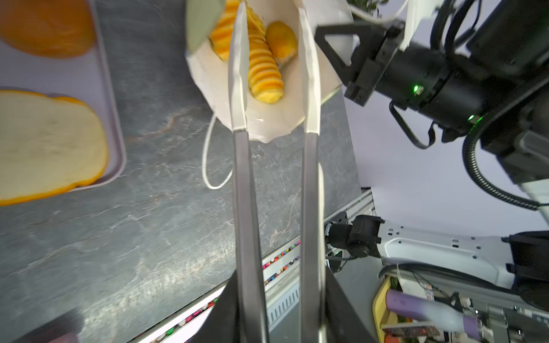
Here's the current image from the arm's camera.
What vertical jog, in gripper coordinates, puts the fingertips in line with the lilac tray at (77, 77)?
up: 0.075 m
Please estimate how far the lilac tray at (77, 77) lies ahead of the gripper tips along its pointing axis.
0.205 m
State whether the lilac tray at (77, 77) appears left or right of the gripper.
left
